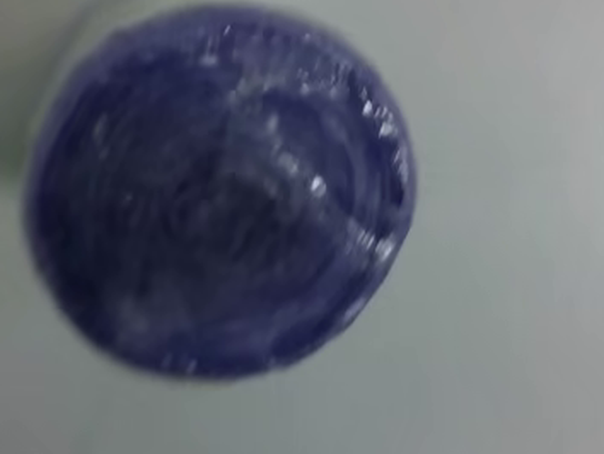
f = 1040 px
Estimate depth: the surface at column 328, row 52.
162 millimetres
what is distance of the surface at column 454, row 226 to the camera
297 millimetres
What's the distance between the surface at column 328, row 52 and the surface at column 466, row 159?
138 millimetres
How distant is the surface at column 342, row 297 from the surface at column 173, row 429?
138 millimetres
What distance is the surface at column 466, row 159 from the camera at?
293 millimetres
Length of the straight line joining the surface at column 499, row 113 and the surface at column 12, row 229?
136 millimetres
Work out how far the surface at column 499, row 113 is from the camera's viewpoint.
292 millimetres
